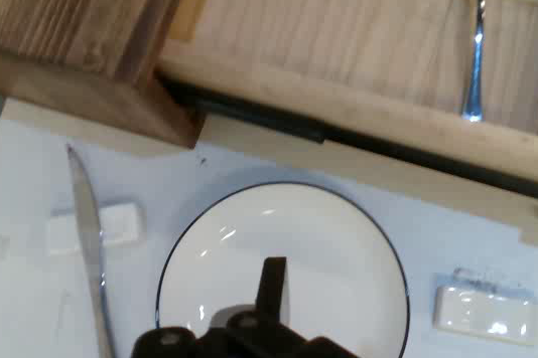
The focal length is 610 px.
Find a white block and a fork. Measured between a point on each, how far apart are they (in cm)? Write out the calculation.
White block: at (488, 309), depth ≈ 44.0 cm
Fork: at (478, 47), depth ≈ 47.4 cm
Gap in the image plane ≈ 19.5 cm
Depth gap = 47.4 - 44.0 = 3.4 cm
Straight-line distance = √(gap in the image plane² + depth gap²) = √(19.5² + 3.4²) = 19.8 cm
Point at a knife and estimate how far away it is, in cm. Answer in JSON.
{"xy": [92, 269], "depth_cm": 48.4}
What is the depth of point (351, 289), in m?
0.457
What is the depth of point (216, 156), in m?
0.502
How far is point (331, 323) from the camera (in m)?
0.452
